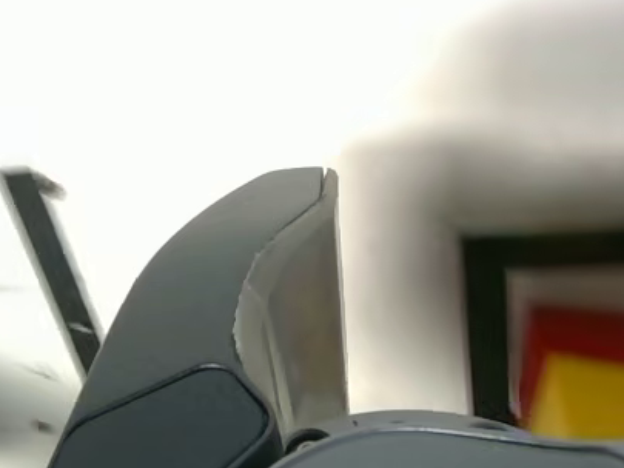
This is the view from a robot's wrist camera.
What's the camera's distance to the surface at (93, 397)? 2.9 inches
need distance the surface at (82, 311) to the yellow cube at (609, 399) 8.9 inches
how far between the surface at (73, 234) and the surface at (93, 397) 8.2 inches
Compared with the yellow cube at (609, 399), is the surface at (385, 167) farther from the camera? yes
